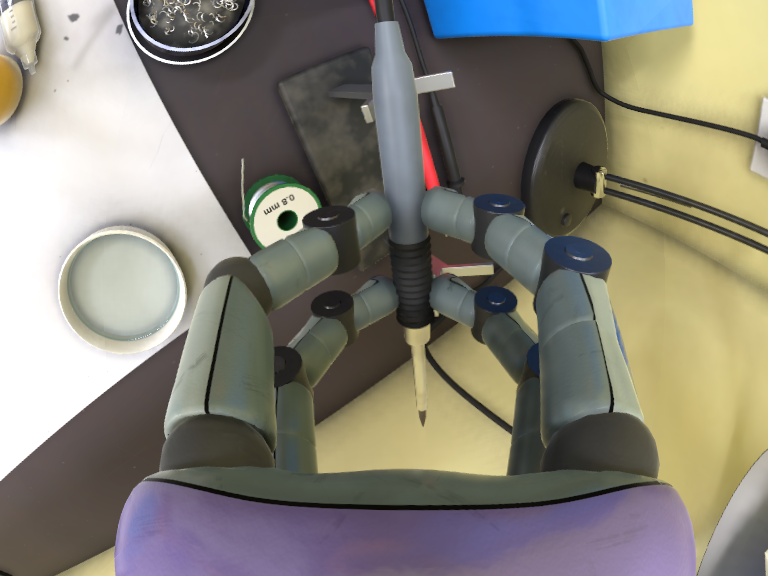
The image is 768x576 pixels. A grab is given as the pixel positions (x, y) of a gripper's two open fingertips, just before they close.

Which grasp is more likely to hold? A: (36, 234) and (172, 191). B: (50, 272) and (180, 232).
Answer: B

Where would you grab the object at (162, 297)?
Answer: [[58, 270], [189, 295]]

